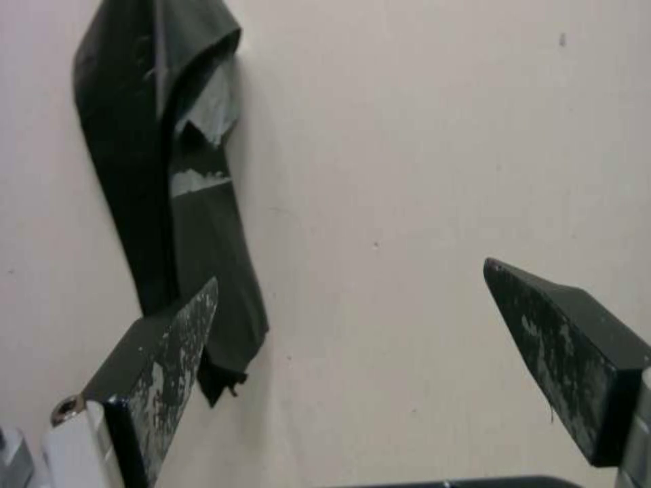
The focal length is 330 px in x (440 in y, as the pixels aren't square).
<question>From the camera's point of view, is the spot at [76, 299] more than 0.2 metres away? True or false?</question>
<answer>True</answer>
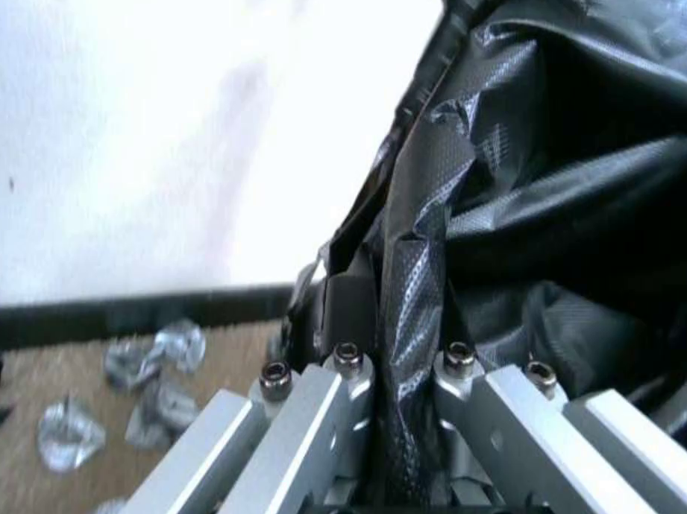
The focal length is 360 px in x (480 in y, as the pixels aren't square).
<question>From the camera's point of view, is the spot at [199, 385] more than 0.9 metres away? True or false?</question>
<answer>False</answer>
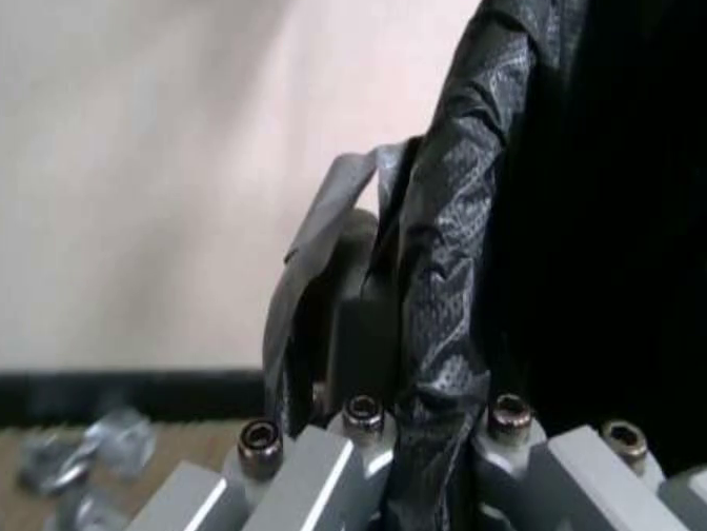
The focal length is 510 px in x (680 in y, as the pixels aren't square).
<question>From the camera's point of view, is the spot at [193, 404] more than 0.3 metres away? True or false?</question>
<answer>True</answer>
